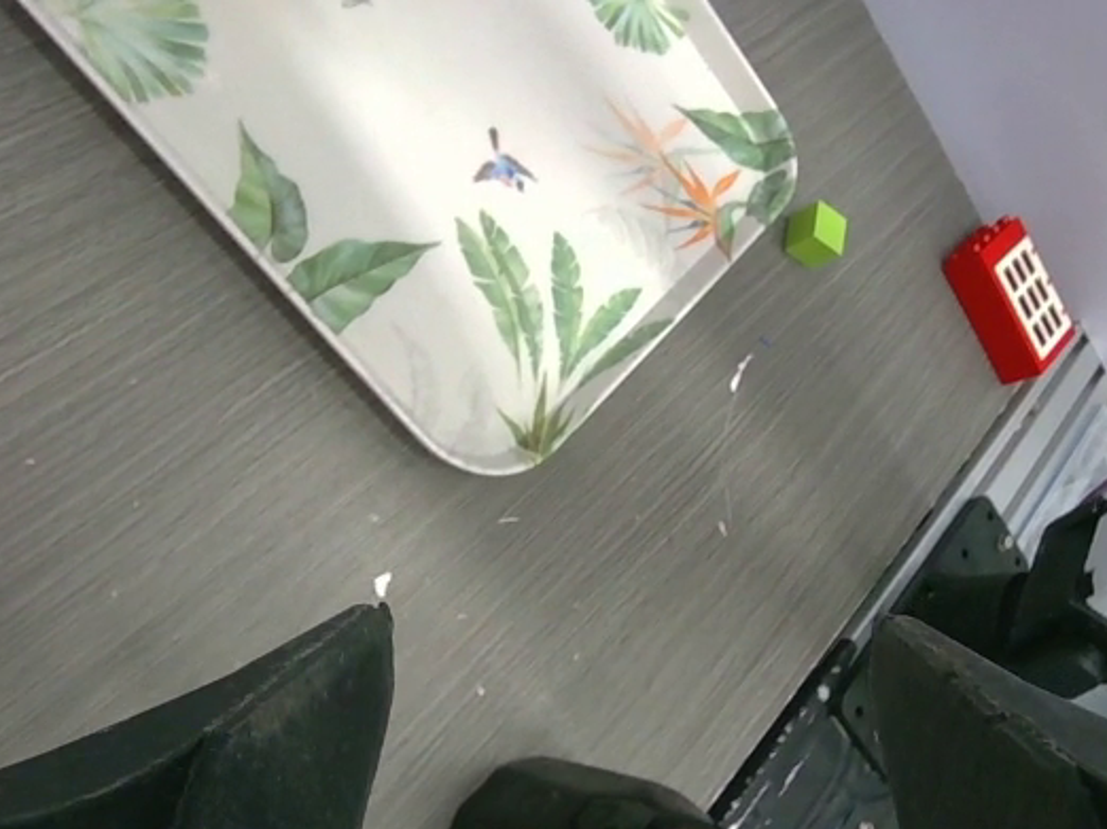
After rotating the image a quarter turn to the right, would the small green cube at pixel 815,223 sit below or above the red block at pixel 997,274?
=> above
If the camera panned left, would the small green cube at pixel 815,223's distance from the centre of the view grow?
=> yes
